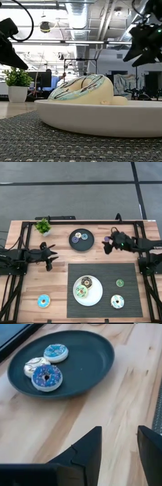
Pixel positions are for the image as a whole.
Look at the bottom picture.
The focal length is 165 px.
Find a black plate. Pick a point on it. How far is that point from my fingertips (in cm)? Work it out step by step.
Where the fingertips would meet: pixel (121, 434), depth ~ 11.0 cm
Black plate: pixel (89, 358), depth ~ 32.4 cm
Forward = object depth - fingertip depth = 32.4 - 11.0 = 21.4 cm
Right of the fingertips ~ -4.2 cm
Down from the fingertips ~ -11.3 cm
Total distance = sqrt(forward**2 + right**2 + down**2) = sqrt(21.4**2 + (-4.2)**2 + (-11.3)**2) = 24.6 cm
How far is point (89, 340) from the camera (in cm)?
34.4
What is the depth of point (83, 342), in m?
0.35
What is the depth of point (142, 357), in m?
0.33
